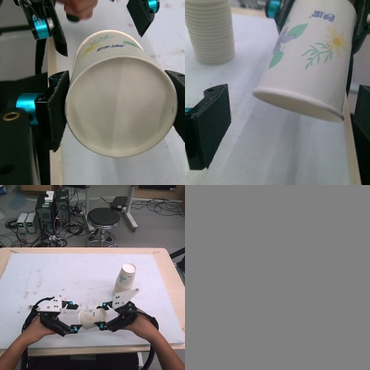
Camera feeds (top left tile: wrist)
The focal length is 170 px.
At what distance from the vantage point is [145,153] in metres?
0.185

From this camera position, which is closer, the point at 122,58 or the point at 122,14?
the point at 122,58

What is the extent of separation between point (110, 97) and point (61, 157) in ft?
0.459

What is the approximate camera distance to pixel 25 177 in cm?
4.7

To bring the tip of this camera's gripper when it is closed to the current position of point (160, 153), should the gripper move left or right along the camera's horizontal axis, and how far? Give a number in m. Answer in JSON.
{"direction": "right", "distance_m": 0.061}

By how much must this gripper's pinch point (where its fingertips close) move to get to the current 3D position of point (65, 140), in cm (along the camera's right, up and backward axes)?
(-4.9, -5.2, -9.2)

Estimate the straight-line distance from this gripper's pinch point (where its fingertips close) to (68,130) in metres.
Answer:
0.117

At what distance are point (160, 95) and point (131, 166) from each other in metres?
0.127

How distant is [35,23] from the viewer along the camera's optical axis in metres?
0.144

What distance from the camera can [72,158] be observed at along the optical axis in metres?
0.191

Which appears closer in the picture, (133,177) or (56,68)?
(133,177)

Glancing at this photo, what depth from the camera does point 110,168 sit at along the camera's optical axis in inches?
7.11

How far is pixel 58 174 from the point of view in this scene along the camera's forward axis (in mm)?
183

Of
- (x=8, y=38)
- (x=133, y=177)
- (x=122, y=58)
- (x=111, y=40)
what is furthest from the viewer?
(x=8, y=38)

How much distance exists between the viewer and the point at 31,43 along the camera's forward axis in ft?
4.168

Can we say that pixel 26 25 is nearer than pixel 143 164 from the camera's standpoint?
No

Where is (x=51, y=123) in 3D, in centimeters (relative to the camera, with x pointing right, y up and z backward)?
(-1.8, -1.4, -7.8)

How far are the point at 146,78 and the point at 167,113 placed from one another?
0.022 meters

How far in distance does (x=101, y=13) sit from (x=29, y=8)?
24.1 cm

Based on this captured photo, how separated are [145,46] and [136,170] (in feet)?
0.654

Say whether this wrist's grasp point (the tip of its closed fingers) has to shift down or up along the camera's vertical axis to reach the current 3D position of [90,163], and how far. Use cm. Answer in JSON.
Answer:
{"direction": "down", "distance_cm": 7.3}

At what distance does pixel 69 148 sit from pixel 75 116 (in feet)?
0.410

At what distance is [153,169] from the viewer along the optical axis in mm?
175

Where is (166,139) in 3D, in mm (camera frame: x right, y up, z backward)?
(88, -55, -191)

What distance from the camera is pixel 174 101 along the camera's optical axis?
0.080m

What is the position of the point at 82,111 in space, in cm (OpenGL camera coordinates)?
(-0.5, -0.9, -8.5)

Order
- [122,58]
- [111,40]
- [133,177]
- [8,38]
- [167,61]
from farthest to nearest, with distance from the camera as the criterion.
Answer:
[8,38] → [167,61] → [133,177] → [111,40] → [122,58]
